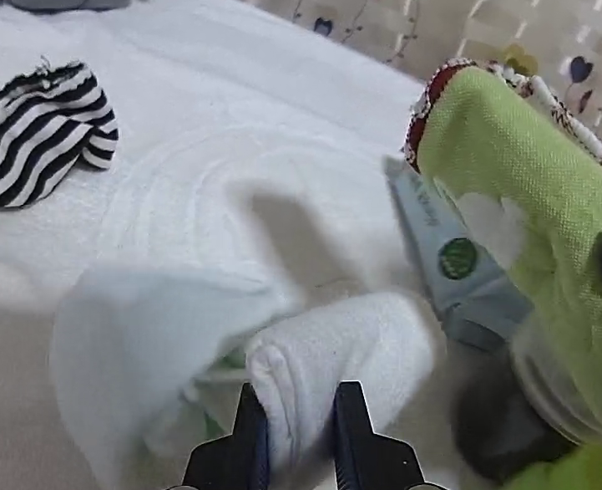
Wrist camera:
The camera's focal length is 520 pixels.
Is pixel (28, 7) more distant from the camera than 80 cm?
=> no
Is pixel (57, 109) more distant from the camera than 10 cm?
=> yes
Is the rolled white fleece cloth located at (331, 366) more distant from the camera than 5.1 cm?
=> yes
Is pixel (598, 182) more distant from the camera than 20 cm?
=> no
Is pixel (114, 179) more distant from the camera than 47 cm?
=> no
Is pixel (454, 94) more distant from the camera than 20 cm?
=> no
